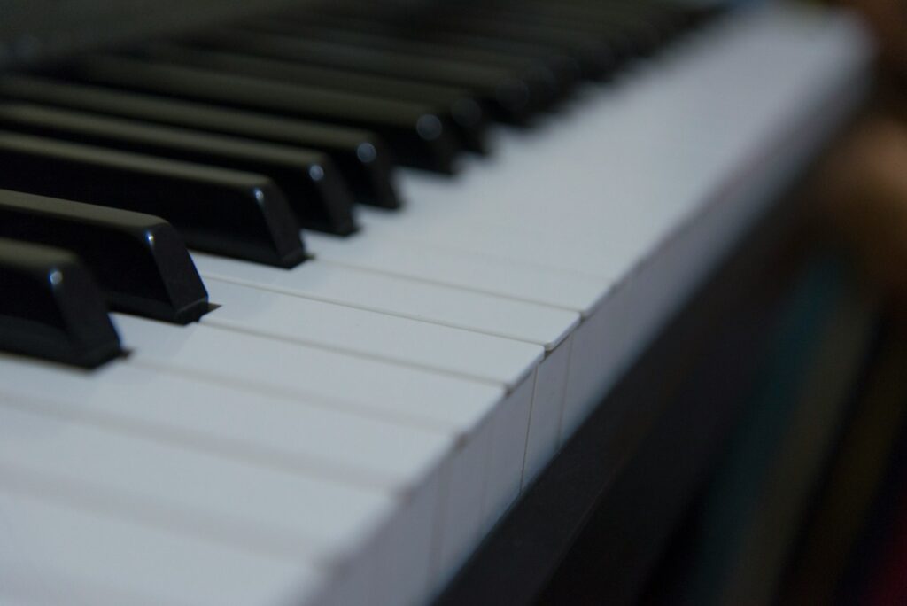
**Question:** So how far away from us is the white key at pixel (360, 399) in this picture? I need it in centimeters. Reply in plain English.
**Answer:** It's 22.2 centimeters away.

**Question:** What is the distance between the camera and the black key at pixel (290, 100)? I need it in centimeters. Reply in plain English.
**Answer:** That's 33.7 centimeters.

